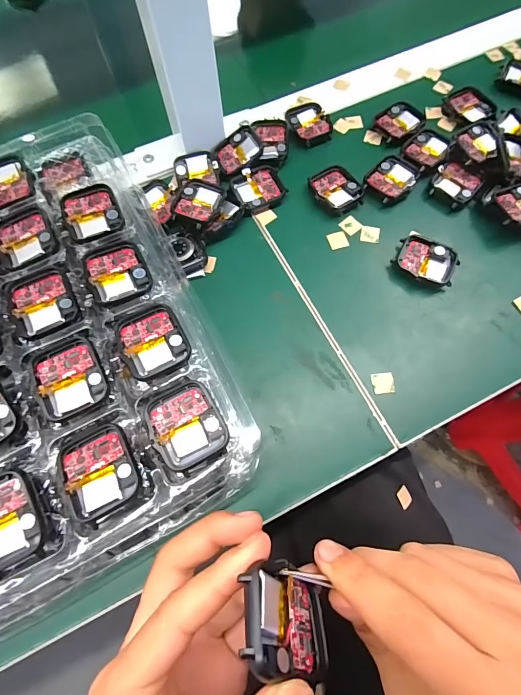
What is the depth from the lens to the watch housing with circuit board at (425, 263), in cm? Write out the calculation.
Opposite edges: (397, 248), (454, 271)
Actual size across the view ≈ 5.0 cm
Size in pixels = √((454 - 397)² + (271 - 248)²) = 61 px
Focal length ≈ 360 px
Depth = focal length · actual size / size in pixels = 360 · 5.0 / 61 = 29.5 cm
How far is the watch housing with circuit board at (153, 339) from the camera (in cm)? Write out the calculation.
Opposite edges: (124, 359), (183, 333)
Actual size across the view ≈ 3.9 cm
Size in pixels = √((183 - 124)² + (359 - 333)²) = 64 px
Depth = focal length · actual size / size in pixels = 360 · 3.9 / 64 = 21.9 cm
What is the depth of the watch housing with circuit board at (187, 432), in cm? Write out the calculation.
Opposite edges: (166, 394), (204, 460)
Actual size across the view ≈ 4.3 cm
Size in pixels = √((204 - 166)² + (460 - 394)²) = 76 px
Depth = focal length · actual size / size in pixels = 360 · 4.3 / 76 = 20.4 cm
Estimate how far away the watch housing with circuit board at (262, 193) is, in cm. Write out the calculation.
Opposite edges: (236, 199), (279, 178)
Actual size across the view ≈ 4.3 cm
Size in pixels = √((279 - 236)² + (199 - 178)²) = 48 px
Depth = focal length · actual size / size in pixels = 360 · 4.3 / 48 = 32.2 cm
